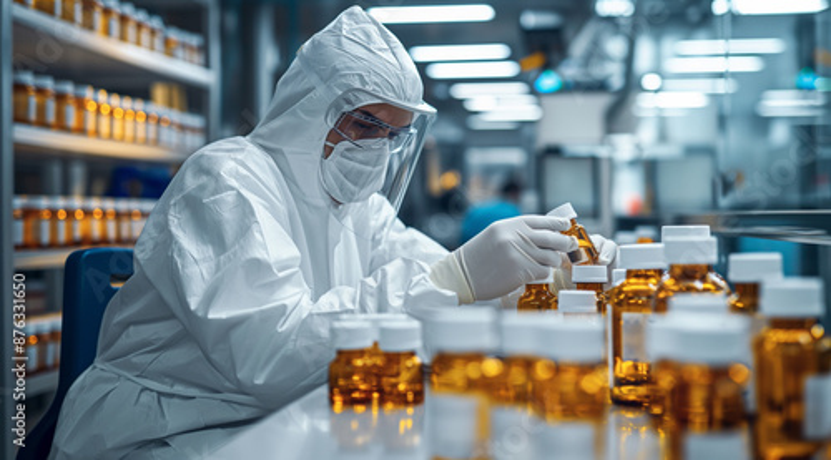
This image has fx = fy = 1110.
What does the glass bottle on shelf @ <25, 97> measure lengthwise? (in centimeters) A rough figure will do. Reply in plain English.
9cm end to end.
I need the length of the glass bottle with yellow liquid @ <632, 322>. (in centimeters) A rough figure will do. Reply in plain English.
It's 14cm long.
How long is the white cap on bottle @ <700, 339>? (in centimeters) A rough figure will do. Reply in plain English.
Best guess, 7cm.
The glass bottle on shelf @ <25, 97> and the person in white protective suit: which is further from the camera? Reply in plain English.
The more distant is the glass bottle on shelf.
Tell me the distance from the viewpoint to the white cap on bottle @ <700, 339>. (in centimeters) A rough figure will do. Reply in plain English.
Looks like 74cm.
